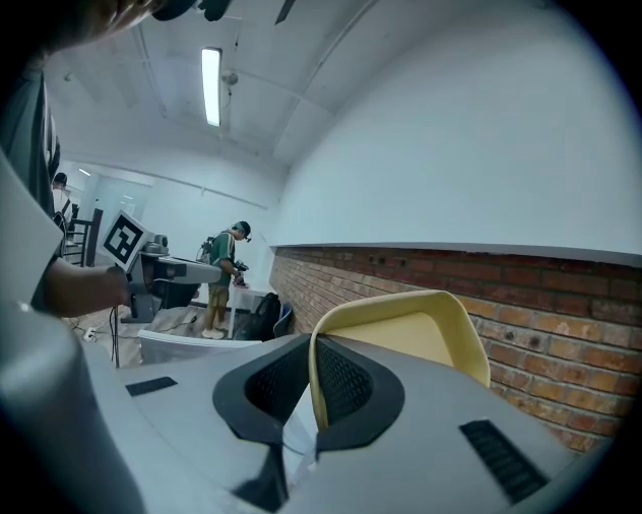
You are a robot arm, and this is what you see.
Which sits in front relative to the camera, pixel (x=292, y=225) or pixel (x=242, y=312)?
Pretty sure it's pixel (x=292, y=225).
the depth at pixel (x=404, y=158)? I need it in millimeters.
It's about 563 millimeters away.
Which one's further back, pixel (x=392, y=272) or pixel (x=276, y=125)?
I'd go with pixel (x=276, y=125).
